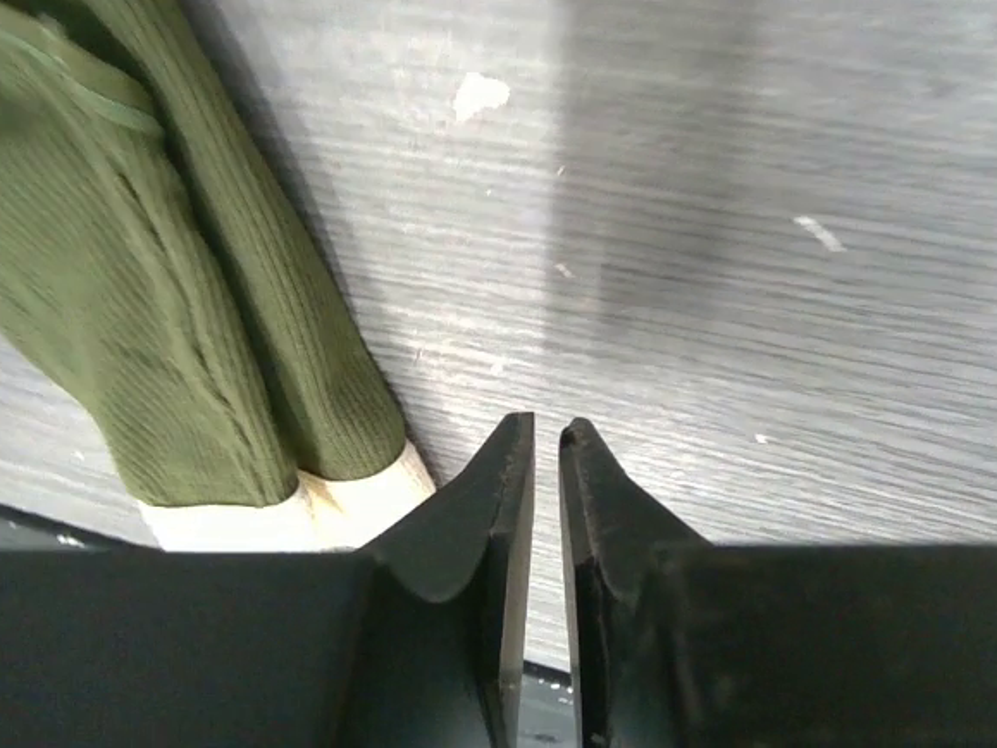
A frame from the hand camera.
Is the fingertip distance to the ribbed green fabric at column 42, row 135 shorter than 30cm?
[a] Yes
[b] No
a
